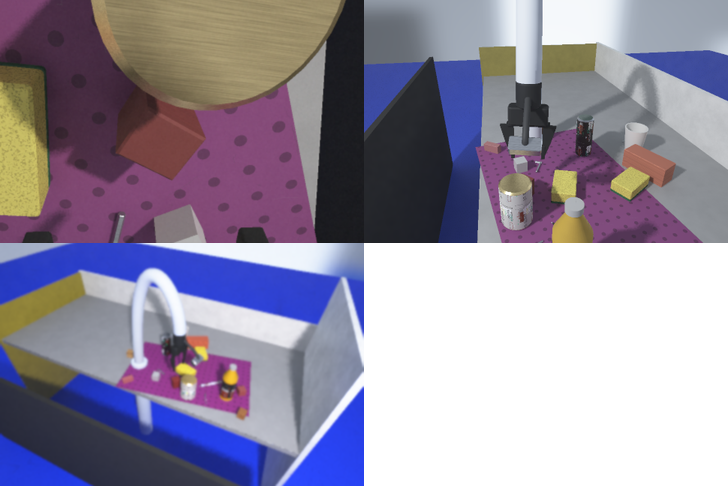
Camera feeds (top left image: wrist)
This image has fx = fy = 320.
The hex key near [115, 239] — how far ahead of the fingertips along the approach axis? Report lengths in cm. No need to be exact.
11 centimetres
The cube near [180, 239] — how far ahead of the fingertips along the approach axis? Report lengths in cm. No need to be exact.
9 centimetres
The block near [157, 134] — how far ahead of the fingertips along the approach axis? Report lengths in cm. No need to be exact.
7 centimetres
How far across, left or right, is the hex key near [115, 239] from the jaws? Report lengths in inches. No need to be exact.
Left 1 inch
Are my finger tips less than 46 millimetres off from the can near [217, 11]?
No
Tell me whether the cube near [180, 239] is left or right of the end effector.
Right
